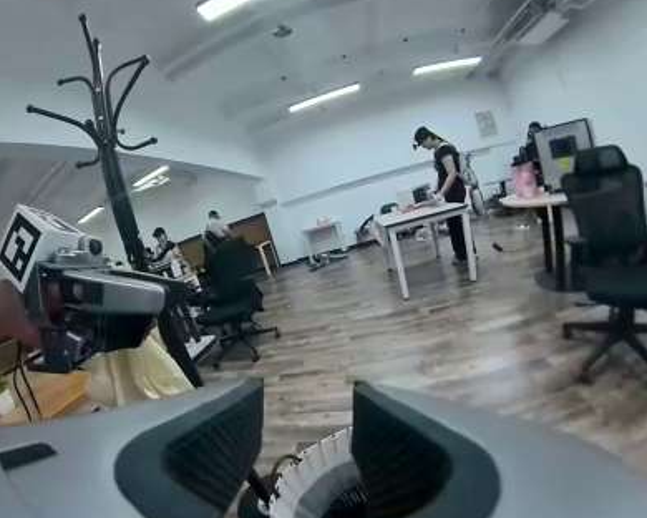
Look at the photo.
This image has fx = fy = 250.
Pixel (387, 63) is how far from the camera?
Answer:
3.78 m or so.
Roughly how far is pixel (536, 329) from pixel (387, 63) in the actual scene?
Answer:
It comes to 4.63 m.
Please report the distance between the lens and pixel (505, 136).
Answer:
It's about 4.39 m away.
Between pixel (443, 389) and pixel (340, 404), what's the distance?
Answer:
That's roughly 0.55 m.
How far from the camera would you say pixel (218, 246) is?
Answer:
Looks like 2.51 m.
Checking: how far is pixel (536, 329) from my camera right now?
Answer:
Around 1.28 m.
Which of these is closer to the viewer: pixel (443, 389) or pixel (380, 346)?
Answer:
That would be pixel (443, 389).
